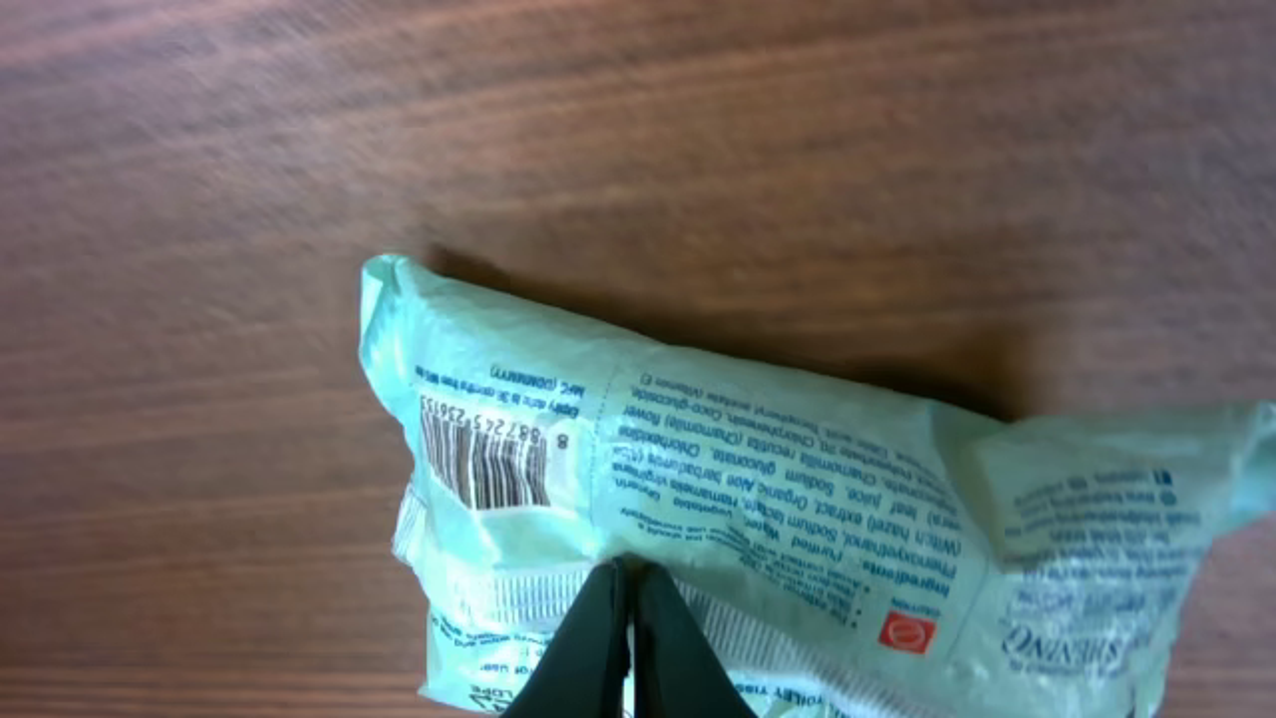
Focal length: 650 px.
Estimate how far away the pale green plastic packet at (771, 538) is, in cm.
9.3
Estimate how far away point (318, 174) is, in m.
0.103
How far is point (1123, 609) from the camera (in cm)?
8.5
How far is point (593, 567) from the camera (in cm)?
9.5
